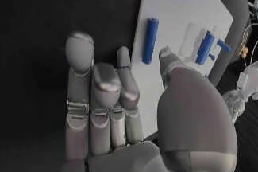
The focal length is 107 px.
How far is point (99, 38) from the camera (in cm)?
11.4
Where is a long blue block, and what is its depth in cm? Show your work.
Pixel: (205, 46)
Opposite edges: (198, 64), (211, 33)
Size in the image = √((211 − 198)² + (64 − 33)²) = 34 px
Physical size ≈ 6.0 cm
Depth = focal length × physical size / size in the image = 107 × 6.0 / 34 = 18.9 cm
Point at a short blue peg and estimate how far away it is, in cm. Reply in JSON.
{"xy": [149, 41], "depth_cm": 13.1}
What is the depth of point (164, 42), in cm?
16.7
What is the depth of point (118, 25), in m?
0.118
